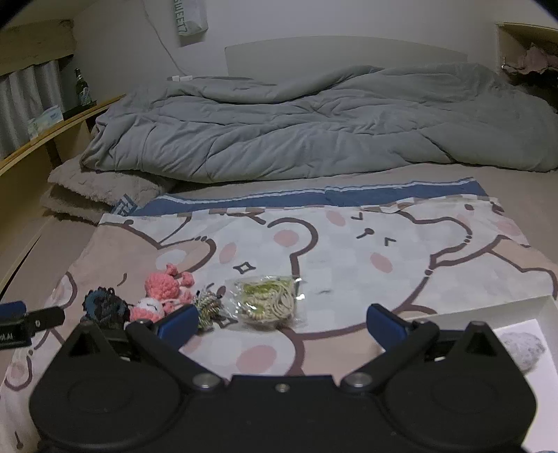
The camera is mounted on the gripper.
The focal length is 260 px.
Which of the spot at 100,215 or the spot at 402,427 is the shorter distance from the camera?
spot at 402,427
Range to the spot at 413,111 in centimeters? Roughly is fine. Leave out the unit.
64
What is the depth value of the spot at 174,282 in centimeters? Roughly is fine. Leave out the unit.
37
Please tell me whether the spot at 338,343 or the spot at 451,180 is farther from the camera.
spot at 451,180
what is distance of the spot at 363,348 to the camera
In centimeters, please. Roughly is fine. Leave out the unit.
28
